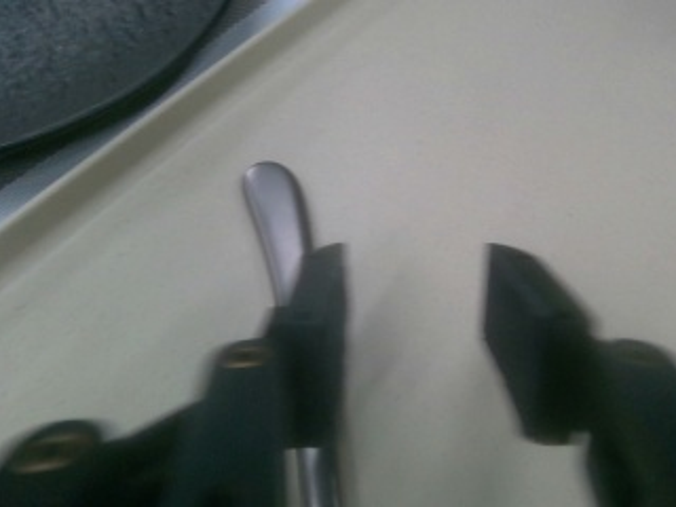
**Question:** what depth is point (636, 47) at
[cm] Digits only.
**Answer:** 19.8

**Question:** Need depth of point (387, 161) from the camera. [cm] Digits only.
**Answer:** 16.8

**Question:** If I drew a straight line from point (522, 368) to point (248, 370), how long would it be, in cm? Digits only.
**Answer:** 4.7

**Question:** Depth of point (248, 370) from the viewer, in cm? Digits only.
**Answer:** 6.8

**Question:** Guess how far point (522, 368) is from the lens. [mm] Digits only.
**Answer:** 79

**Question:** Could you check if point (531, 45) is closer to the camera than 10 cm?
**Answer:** No.

